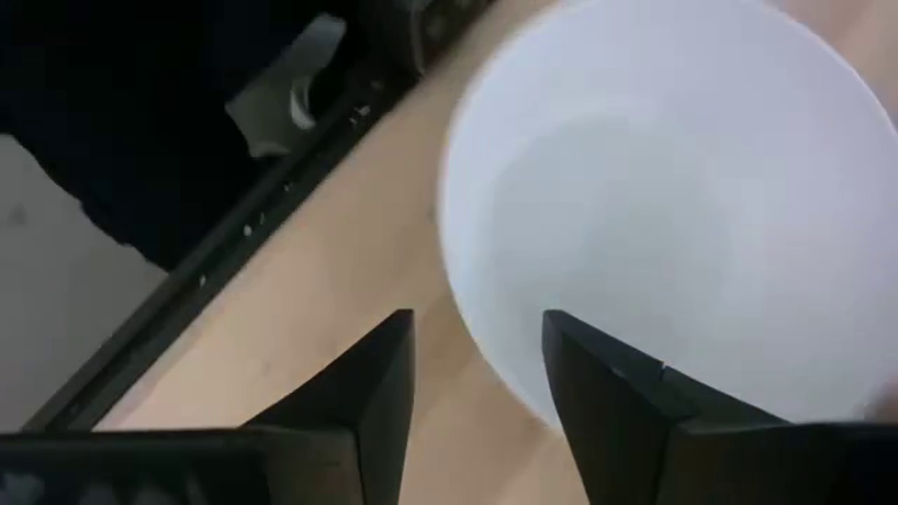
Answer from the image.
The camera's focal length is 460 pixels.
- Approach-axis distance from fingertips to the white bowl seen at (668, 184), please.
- 8.9 centimetres.
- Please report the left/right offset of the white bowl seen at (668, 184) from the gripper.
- 8.1 centimetres to the right.
